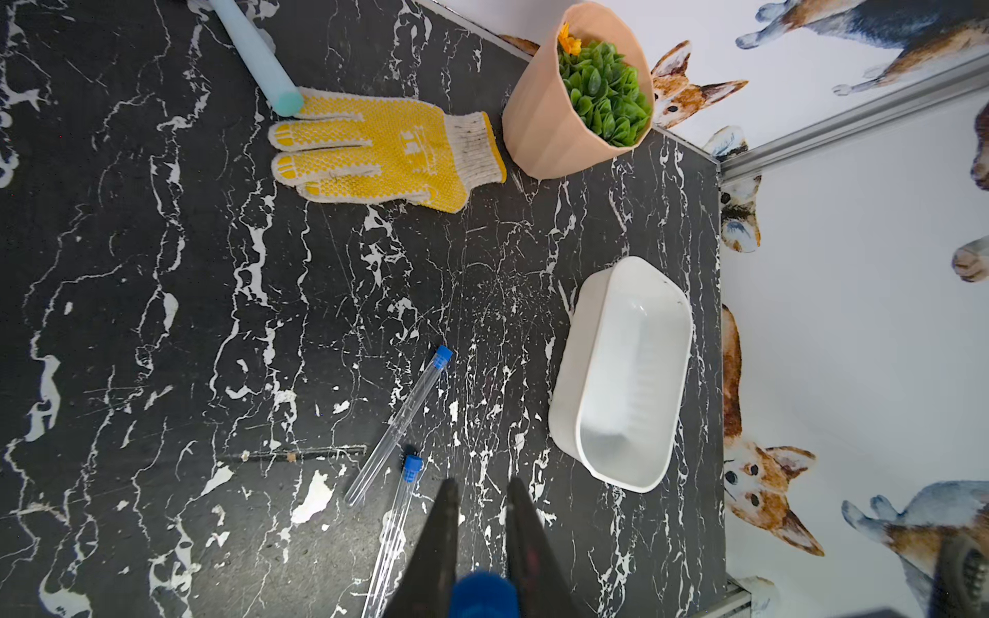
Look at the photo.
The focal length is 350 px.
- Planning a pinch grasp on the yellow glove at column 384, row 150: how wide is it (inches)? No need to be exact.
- 4 inches.
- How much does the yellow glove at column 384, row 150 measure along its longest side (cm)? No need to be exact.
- 23 centimeters.
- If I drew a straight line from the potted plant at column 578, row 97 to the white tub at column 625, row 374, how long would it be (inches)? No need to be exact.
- 13 inches.
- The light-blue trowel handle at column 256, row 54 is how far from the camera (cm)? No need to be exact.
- 28 centimeters.
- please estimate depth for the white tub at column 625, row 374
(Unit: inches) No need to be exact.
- 19 inches.
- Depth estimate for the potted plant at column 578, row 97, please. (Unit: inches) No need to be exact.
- 13 inches.
